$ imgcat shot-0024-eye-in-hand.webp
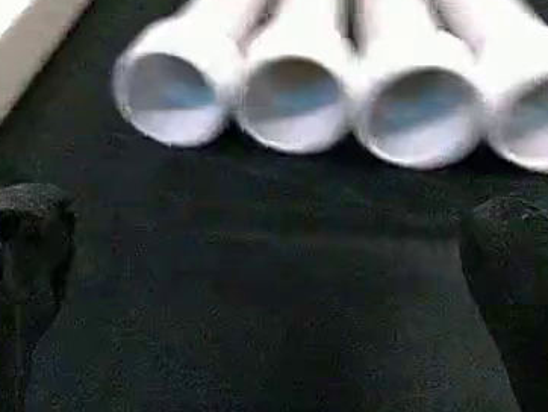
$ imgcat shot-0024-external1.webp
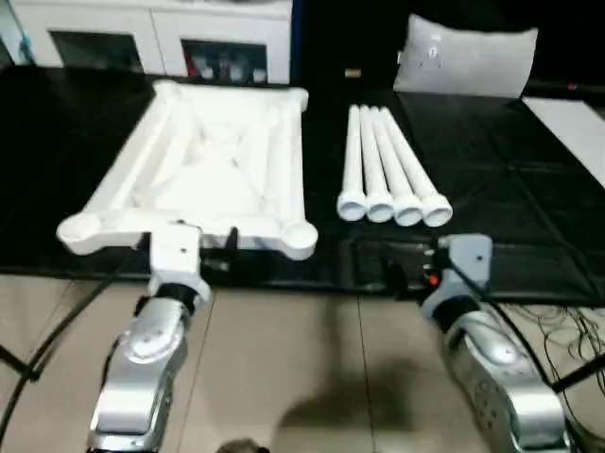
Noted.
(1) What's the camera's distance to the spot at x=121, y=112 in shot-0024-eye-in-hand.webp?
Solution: 316 millimetres.
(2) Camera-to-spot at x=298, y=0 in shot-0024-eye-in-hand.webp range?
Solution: 320 millimetres.
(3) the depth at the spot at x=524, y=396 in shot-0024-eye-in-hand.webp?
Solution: 94 millimetres.
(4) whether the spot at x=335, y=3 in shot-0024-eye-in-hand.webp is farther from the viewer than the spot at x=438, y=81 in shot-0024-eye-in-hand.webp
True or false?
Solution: True.
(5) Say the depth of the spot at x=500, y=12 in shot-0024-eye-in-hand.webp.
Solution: 307 millimetres.
